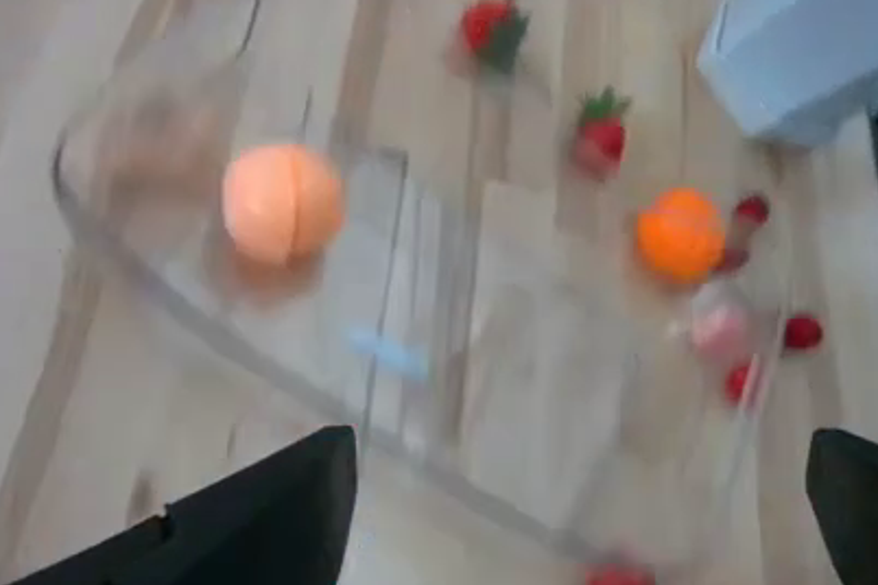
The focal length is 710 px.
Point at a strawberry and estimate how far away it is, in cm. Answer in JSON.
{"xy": [599, 138], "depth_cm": 41.4}
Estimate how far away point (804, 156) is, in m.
0.521
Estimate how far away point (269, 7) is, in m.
0.381
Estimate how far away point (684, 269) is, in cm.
40.8
